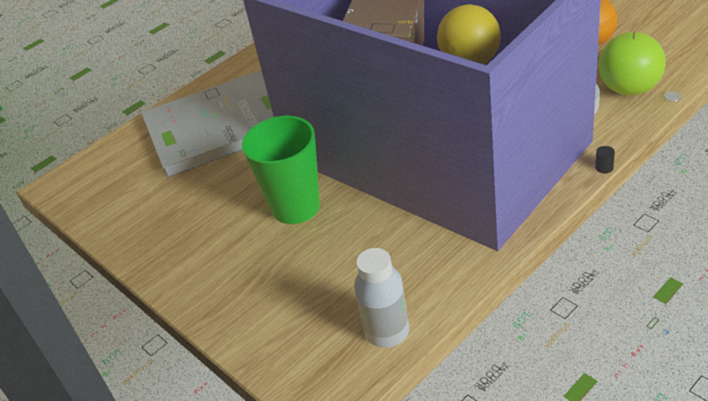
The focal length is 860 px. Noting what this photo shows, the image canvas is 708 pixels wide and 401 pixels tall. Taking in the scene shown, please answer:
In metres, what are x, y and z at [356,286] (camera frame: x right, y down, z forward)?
(0.002, 0.077, 0.772)

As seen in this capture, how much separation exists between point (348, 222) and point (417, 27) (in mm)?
223

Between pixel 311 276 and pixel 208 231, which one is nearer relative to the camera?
pixel 311 276

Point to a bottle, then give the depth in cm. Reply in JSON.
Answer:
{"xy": [381, 299], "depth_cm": 76.0}

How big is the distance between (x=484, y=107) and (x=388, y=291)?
0.601ft

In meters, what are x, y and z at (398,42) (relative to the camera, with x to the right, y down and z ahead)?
(0.041, -0.144, 0.780)

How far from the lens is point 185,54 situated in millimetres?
2690

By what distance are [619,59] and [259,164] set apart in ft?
1.42

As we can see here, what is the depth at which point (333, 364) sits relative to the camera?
80.0 centimetres

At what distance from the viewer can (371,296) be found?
76.0 cm

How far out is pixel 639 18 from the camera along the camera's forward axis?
113.8cm

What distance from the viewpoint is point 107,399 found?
1.656 ft

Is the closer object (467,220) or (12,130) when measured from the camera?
(467,220)

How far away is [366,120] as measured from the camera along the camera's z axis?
2.885 ft

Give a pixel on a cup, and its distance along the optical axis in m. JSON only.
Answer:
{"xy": [288, 175], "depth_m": 0.887}

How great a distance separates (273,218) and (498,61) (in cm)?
33.8

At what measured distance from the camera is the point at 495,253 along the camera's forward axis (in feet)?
2.86

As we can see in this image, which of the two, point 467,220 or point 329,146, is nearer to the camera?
point 467,220

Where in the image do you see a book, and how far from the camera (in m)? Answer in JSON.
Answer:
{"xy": [207, 123], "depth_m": 1.080}

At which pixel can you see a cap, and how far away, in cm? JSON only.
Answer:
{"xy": [604, 159], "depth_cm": 92.0}

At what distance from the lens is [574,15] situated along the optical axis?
0.82 meters
